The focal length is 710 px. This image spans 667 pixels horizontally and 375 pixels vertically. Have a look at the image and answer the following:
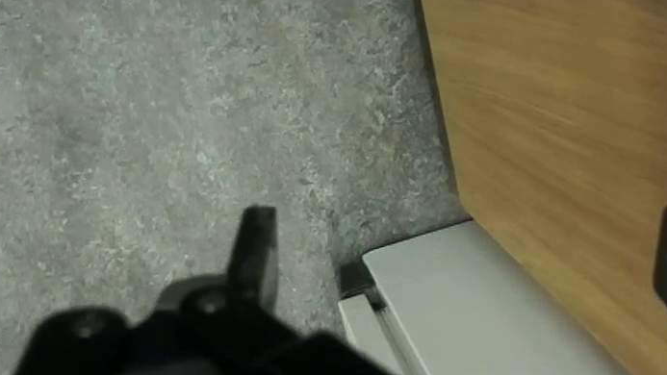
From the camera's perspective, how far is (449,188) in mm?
1030

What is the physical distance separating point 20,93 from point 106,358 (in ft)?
2.96

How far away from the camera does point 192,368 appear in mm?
114

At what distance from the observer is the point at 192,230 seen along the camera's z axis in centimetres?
100.1

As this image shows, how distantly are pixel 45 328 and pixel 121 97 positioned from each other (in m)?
0.87

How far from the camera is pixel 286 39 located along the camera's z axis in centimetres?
93.8

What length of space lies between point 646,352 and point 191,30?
656mm

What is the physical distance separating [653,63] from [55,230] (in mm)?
814

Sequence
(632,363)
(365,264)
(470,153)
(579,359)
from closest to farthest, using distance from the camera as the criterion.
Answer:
(632,363) → (579,359) → (470,153) → (365,264)

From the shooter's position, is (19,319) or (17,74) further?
(19,319)

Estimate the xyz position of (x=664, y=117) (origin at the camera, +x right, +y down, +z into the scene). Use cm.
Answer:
(19.1, -4.1, 40.8)

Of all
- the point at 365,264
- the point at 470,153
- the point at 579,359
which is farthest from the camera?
the point at 365,264

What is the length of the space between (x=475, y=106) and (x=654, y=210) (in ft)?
1.04

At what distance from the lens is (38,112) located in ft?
3.02

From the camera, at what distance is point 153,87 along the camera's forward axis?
0.93 meters

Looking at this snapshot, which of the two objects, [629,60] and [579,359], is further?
[579,359]

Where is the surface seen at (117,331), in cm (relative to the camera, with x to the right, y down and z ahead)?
(-3.3, 2.2, 11.0)

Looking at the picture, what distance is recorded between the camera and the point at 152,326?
119mm

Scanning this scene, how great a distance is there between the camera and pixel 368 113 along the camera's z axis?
0.98 m

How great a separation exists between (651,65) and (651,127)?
0.130 feet

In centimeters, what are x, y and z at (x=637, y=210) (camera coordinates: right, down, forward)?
(20.1, 1.5, 47.1)

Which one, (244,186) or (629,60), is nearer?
(629,60)

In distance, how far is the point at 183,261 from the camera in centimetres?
101.4
